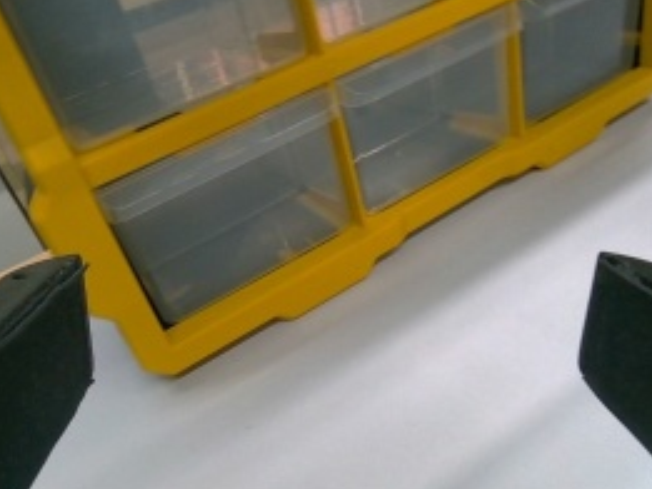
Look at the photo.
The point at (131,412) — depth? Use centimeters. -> 25.5 cm.
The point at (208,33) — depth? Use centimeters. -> 22.4 cm.
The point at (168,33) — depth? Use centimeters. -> 21.5 cm.
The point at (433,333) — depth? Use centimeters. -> 25.8 cm.
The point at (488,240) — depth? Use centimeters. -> 30.8 cm.
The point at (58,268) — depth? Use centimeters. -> 8.4 cm.
